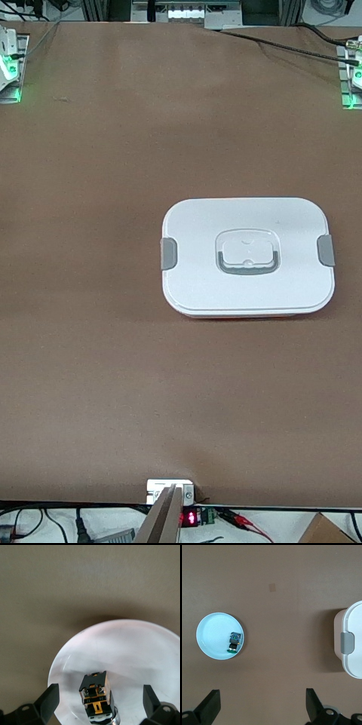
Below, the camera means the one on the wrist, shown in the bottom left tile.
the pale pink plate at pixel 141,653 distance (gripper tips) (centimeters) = 6
